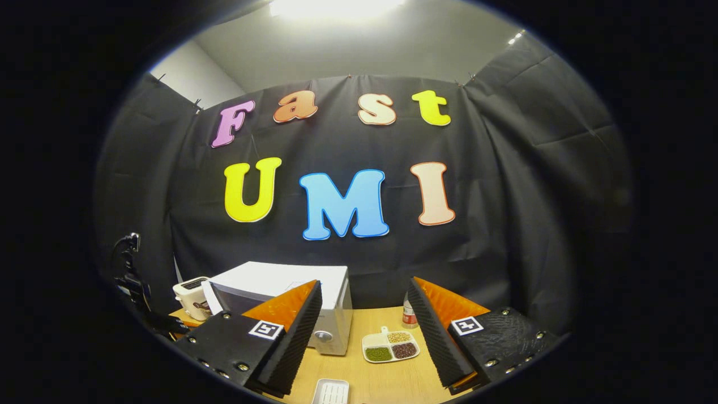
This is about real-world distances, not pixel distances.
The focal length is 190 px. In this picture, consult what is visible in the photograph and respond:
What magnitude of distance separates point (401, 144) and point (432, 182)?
225 millimetres

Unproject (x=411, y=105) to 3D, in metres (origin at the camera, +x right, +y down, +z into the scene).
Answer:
(0.260, -0.551, 0.756)

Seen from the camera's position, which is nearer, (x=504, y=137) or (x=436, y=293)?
(x=436, y=293)

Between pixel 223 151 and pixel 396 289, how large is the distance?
43.98 inches

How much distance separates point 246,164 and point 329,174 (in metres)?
0.42

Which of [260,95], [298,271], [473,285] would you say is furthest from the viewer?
[260,95]

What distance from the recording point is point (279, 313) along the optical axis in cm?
8.3

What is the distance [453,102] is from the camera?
2.490ft

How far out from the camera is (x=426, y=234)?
68.5cm

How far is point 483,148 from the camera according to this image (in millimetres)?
682

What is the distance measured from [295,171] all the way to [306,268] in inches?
17.03

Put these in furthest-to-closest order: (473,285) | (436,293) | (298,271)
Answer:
(473,285)
(298,271)
(436,293)

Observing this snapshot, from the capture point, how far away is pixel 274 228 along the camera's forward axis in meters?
0.68

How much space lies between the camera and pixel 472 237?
2.162 feet

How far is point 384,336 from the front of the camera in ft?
1.35

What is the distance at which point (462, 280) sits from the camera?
0.64 metres

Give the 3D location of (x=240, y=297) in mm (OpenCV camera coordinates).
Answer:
(-337, 304, 357)

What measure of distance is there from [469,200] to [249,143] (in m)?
1.06

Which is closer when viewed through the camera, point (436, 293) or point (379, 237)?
point (436, 293)

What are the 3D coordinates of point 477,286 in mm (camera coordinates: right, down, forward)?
(552, 447, 620)

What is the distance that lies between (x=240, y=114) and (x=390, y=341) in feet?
4.33

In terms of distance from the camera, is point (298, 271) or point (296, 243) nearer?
point (298, 271)

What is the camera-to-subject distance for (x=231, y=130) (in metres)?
0.72
